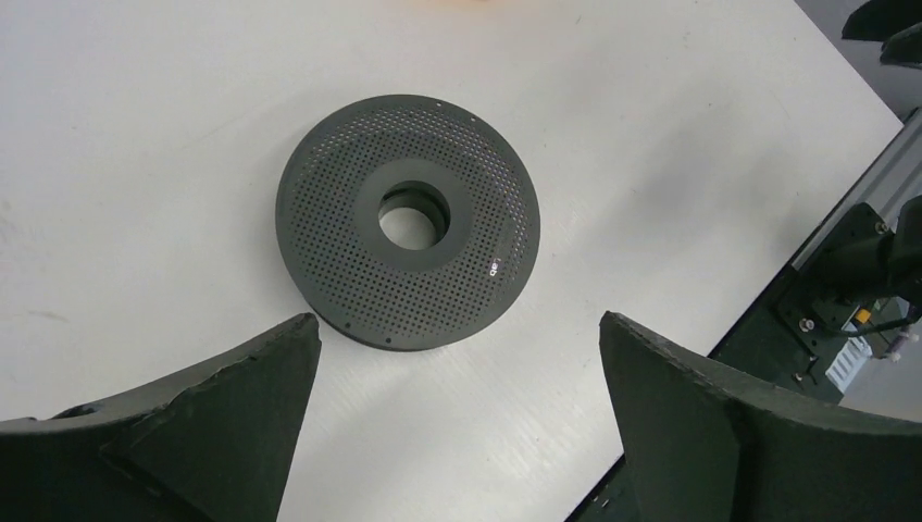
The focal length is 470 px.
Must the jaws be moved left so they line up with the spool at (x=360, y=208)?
yes
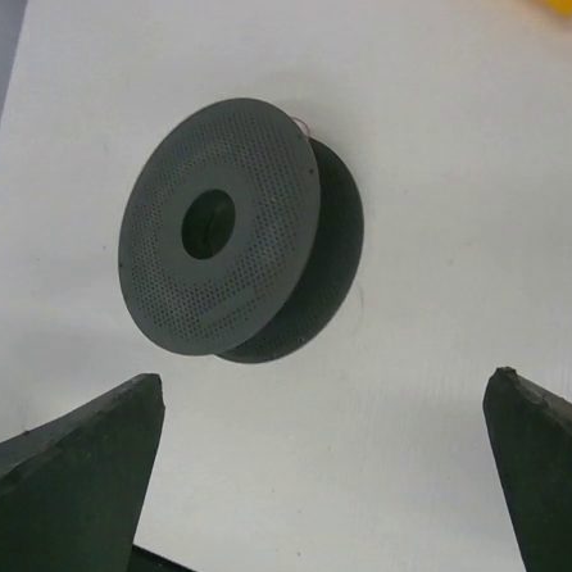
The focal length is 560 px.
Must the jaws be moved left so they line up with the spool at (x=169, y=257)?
yes
